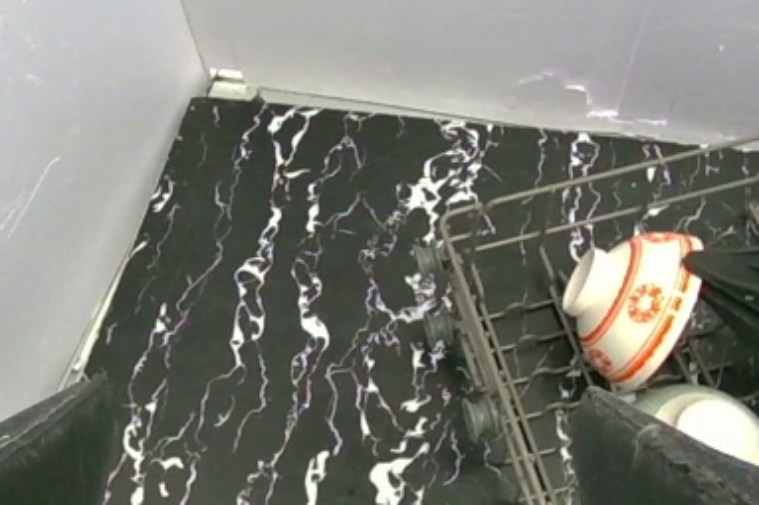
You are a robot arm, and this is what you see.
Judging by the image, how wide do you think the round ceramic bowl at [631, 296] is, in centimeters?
8.5 centimeters, roughly.
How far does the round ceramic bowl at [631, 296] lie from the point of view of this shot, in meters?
The round ceramic bowl at [631, 296] sits about 0.490 meters away.
